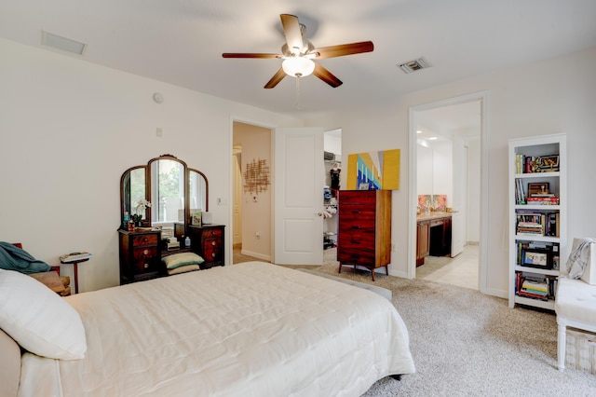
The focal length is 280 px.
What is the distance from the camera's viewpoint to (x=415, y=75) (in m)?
3.42

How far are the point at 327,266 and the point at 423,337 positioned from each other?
248 centimetres

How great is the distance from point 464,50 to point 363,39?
1084 mm

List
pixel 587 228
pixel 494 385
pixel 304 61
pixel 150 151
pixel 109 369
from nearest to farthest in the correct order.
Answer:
pixel 109 369, pixel 494 385, pixel 304 61, pixel 587 228, pixel 150 151

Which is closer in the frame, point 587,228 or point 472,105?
point 587,228

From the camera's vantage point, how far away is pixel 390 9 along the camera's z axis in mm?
2180

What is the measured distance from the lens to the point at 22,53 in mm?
2740

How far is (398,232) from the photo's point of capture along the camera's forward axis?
4199mm

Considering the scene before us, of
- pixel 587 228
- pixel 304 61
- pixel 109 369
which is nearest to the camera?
pixel 109 369

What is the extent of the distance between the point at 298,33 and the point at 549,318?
3.52 meters

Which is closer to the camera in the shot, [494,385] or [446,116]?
[494,385]

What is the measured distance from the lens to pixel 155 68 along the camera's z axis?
3248 millimetres

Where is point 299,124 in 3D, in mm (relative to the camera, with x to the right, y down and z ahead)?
(28, -1474, 5539)

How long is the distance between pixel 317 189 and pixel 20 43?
4000 mm

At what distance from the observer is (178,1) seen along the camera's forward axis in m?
2.11

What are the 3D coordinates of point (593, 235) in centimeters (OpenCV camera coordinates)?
(293, 36, 275)

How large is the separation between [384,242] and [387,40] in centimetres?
264

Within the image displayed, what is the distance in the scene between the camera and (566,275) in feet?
8.11

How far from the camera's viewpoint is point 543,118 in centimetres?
304

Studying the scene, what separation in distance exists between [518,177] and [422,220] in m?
1.85

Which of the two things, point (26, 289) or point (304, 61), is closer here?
point (26, 289)

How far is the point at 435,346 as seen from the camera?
7.36 ft

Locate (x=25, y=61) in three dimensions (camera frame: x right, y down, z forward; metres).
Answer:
(-2.70, -1.36, 2.76)
